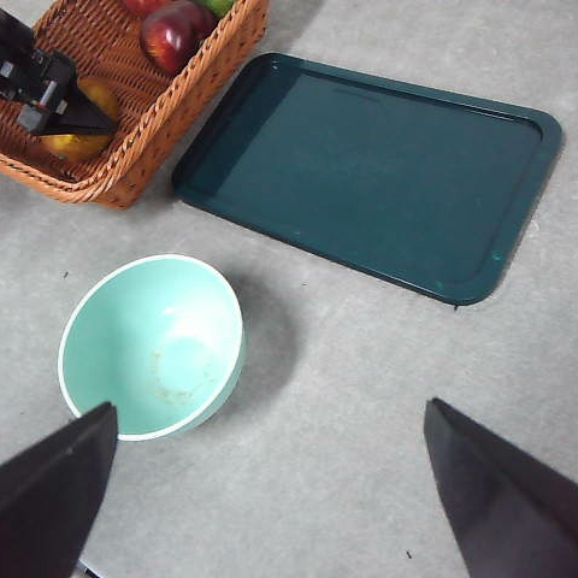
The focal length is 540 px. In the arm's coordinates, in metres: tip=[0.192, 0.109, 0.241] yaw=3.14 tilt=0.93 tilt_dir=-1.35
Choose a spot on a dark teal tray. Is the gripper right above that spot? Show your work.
Dark teal tray: pixel (410, 183)
Spot straight below the gripper: (379, 530)
Error right in the picture ≈ 0.046 m
Error up in the picture ≈ 0.231 m
Picture right, in the arm's axes = (cos(yaw), sin(yaw)) = (cos(3.14), sin(3.14)) = (-1.000, 0.002)
Picture up, in the arm's axes = (-sin(yaw), cos(yaw)) = (-0.002, -1.000)
Move = error right * picture right + error up * picture up = 0.046 * (-1.000, 0.002) + 0.231 * (-0.002, -1.000) = (-0.046, -0.231) m
Target = tip + move = (0.192, 0.109) + (-0.046, -0.231) = (0.146, -0.122) m
Length of the move = sqrt((-0.046)^2 + (-0.231)^2) = 0.236 m
Lined up (within 0.02 m)? 0.236 >= 0.02, so no
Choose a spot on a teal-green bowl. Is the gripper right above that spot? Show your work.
Teal-green bowl: pixel (153, 343)
Spot straight below the gripper: (379, 530)
Error right in the picture ≈ -0.148 m
Error up in the picture ≈ 0.125 m
Picture right, in the arm's axes = (cos(yaw), sin(yaw)) = (cos(3.14), sin(3.14)) = (-1.000, 0.002)
Picture up, in the arm's axes = (-sin(yaw), cos(yaw)) = (-0.002, -1.000)
Move = error right * picture right + error up * picture up = -0.148 * (-1.000, 0.002) + 0.125 * (-0.002, -1.000) = (0.148, -0.125) m
Target = tip + move = (0.192, 0.109) + (0.148, -0.125) = (0.340, -0.016) m
Length of the move = sqrt(0.148^2 + (-0.125)^2) = 0.194 m
Lined up (within 0.02 m)? 0.194 >= 0.02, so no
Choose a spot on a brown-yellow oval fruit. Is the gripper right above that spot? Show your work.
Brown-yellow oval fruit: pixel (70, 147)
Spot straight below the gripper: (379, 530)
Error right in the picture ≈ -0.224 m
Error up in the picture ≈ 0.295 m
Picture right, in the arm's axes = (cos(yaw), sin(yaw)) = (cos(3.14), sin(3.14)) = (-1.000, 0.002)
Picture up, in the arm's axes = (-sin(yaw), cos(yaw)) = (-0.002, -1.000)
Move = error right * picture right + error up * picture up = -0.224 * (-1.000, 0.002) + 0.295 * (-0.002, -1.000) = (0.223, -0.295) m
Target = tip + move = (0.192, 0.109) + (0.223, -0.295) = (0.415, -0.186) m
Length of the move = sqrt(0.223^2 + (-0.295)^2) = 0.370 m
Lined up (within 0.02 m)? 0.370 >= 0.02, so no
